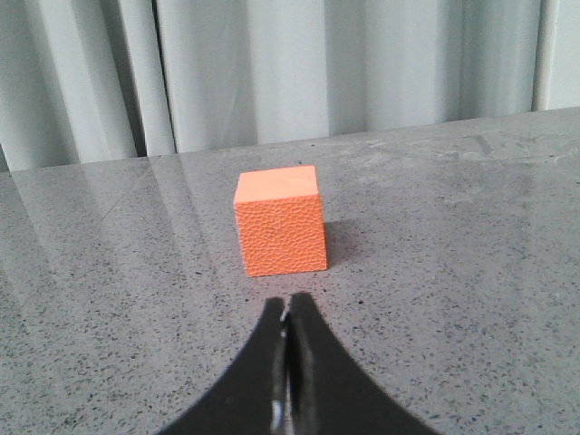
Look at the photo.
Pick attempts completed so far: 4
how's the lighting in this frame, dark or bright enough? Bright enough, fairly even
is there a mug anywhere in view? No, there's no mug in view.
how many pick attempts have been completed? 4 pick attempts have been completed.
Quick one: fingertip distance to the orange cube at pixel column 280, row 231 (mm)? The orange cube at pixel column 280, row 231 is located 193mm from the end effector's fingertips.
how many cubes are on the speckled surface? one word One
